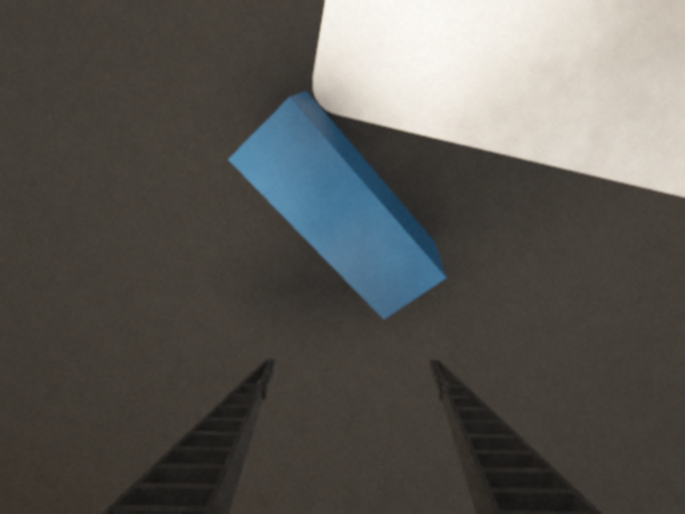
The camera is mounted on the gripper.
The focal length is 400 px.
The block at pixel column 340, row 205 lies at roughly 0.21 metres from the camera.
For point column 377, row 139 versus point column 2, row 208, the deeper object is point column 2, row 208.
The distance between the lens and point column 191, row 422 is 0.36 metres.
The distance between the lens and point column 628, row 210 is 0.25 metres.
